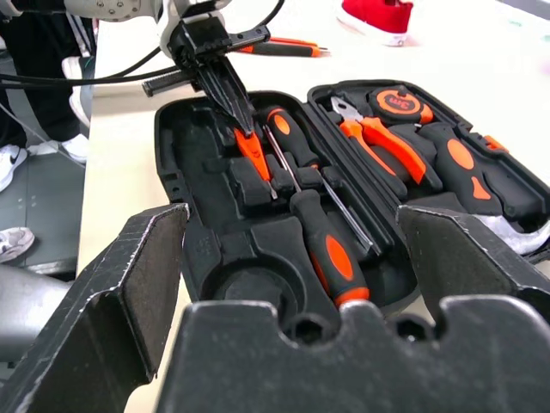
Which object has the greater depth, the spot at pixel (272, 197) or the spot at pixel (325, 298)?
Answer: spot at pixel (272, 197)
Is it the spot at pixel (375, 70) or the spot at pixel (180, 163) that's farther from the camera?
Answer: spot at pixel (375, 70)
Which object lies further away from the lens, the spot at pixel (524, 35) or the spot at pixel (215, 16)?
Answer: spot at pixel (524, 35)
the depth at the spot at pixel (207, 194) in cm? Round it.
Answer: 26
